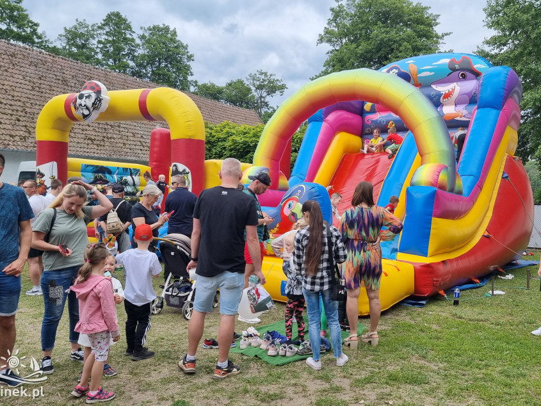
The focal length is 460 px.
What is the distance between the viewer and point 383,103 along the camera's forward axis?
266 inches

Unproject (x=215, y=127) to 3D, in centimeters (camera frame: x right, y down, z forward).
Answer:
(-199, -272, 1648)

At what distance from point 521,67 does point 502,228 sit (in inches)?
338

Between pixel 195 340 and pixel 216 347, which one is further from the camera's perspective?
pixel 216 347

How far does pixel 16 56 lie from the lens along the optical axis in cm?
1583

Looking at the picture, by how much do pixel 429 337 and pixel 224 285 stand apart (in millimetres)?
2224

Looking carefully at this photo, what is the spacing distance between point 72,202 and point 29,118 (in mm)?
12798

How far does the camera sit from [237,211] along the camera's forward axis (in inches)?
139

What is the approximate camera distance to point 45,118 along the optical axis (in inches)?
375

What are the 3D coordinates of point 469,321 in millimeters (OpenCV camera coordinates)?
(2199, 1311, 5020)

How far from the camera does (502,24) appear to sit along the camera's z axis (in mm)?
14185

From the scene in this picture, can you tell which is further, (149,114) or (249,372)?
(149,114)

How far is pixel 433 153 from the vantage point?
624 centimetres

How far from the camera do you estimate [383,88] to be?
21.7 ft

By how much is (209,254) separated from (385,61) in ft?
70.7

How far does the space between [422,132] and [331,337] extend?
369 centimetres

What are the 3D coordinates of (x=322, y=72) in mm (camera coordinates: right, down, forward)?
(2750, -6825, 23834)

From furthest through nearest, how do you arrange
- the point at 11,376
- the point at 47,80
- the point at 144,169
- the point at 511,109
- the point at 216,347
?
1. the point at 47,80
2. the point at 144,169
3. the point at 511,109
4. the point at 216,347
5. the point at 11,376

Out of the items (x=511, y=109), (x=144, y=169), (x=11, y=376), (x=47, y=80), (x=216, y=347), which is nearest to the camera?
(x=11, y=376)

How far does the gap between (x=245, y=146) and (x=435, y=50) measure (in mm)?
12619

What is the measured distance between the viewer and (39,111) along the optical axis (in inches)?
587

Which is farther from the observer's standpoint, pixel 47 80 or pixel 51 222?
pixel 47 80

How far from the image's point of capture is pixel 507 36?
14.7m
